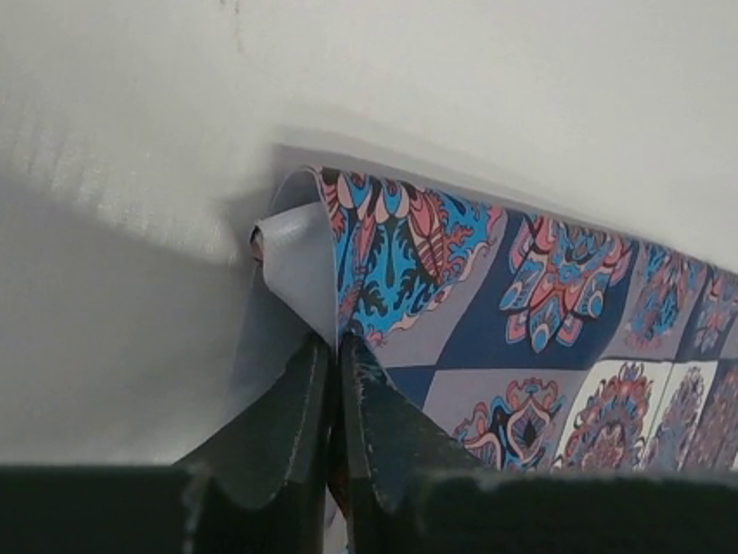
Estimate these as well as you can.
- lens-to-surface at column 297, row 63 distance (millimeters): 130
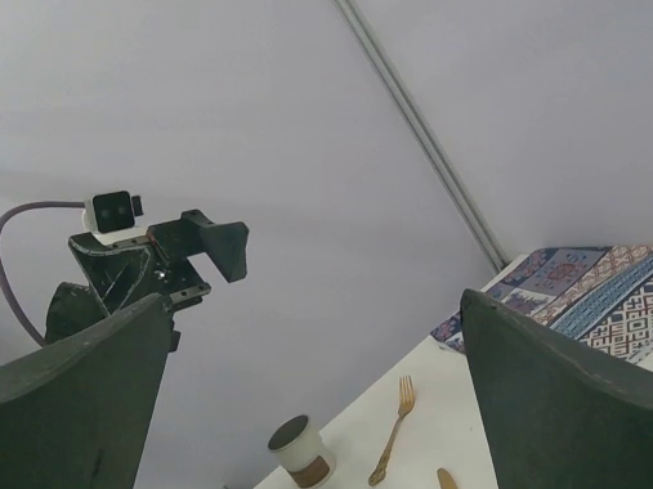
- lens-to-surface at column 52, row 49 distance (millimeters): 827
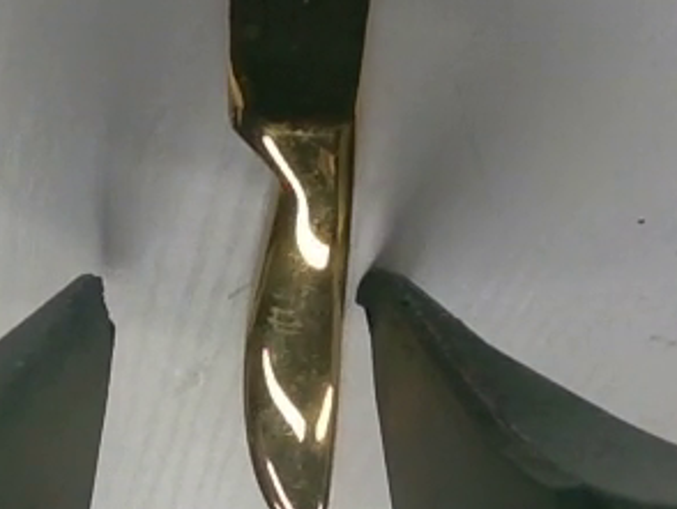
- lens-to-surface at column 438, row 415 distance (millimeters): 100
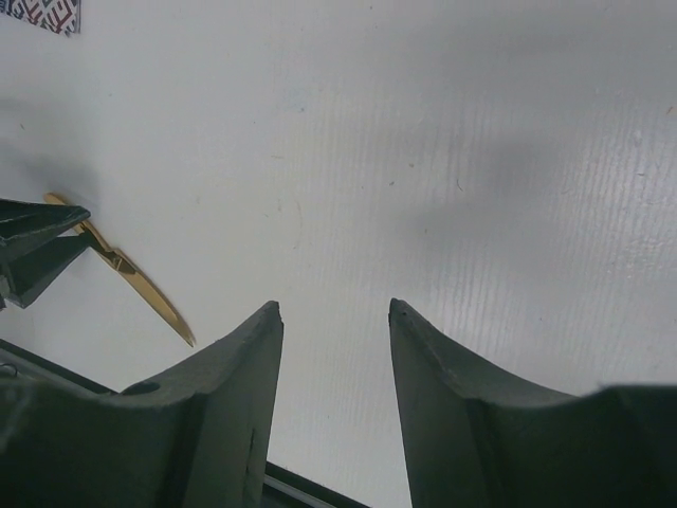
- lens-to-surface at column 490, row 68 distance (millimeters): 217
